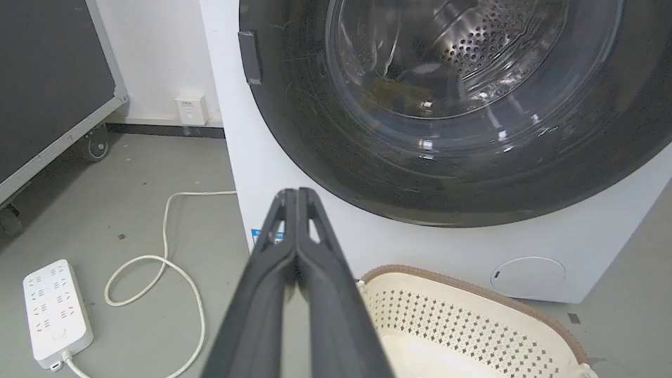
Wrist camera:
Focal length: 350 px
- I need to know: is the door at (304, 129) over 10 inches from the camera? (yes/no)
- Yes
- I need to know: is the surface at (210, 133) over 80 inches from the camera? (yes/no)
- No
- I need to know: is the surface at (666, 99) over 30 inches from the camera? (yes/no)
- No
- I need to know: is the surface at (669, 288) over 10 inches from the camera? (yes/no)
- Yes
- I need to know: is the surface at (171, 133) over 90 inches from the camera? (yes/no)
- No
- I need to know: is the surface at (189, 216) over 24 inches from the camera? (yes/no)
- Yes
